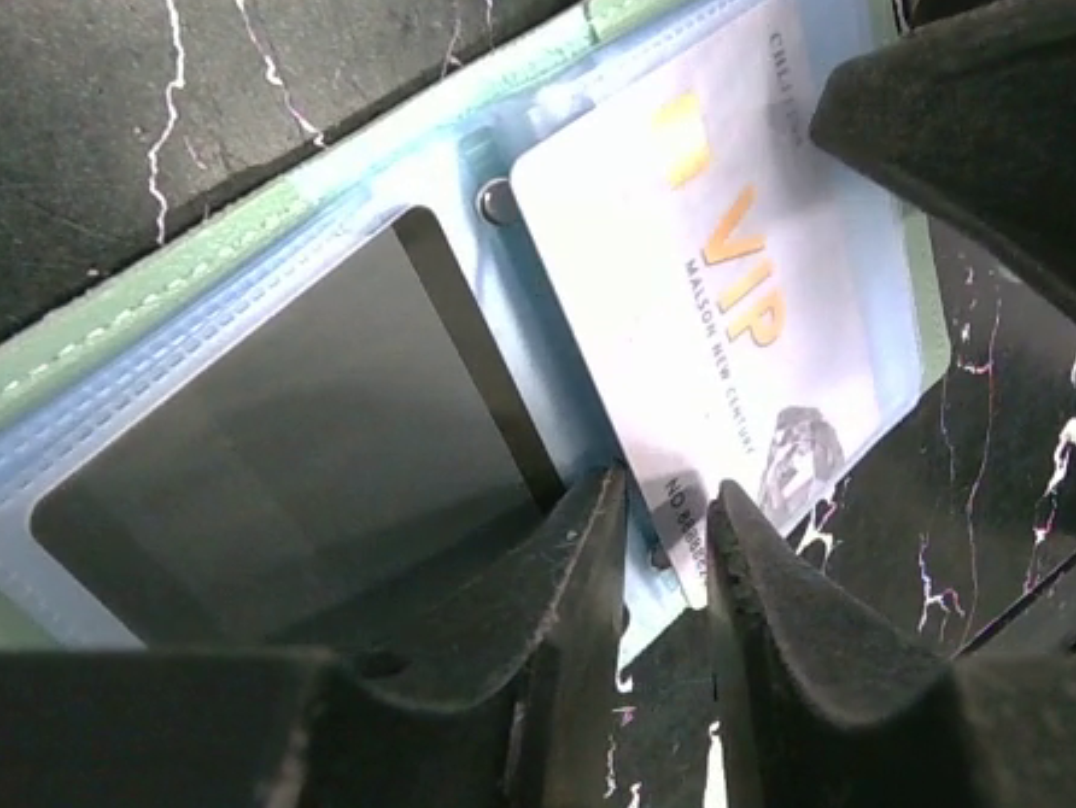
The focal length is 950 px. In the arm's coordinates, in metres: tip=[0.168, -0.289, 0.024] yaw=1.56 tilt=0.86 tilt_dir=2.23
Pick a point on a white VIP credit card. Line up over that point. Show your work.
White VIP credit card: at (681, 215)
Going straight down, the gripper lands at: (661, 500)
Gap right in the image ~ 0.005 m
Gap up in the image ~ 0.044 m
Image right, in the arm's axes = (cos(yaw), sin(yaw)) = (cos(1.56), sin(1.56)) = (0.011, 1.000)
Image up, in the arm's axes = (-sin(yaw), cos(yaw)) = (-1.000, 0.011)
Move = gap right * image right + gap up * image up = 0.005 * (0.011, 1.000) + 0.044 * (-1.000, 0.011) = (-0.044, 0.005) m
Target = tip + move = (0.168, -0.289) + (-0.044, 0.005) = (0.124, -0.284) m
Distance to move = sqrt((-0.044)**2 + 0.005**2) = 0.044 m
Lined up before moving (within 0.02 m)? 0.044 >= 0.02, so no
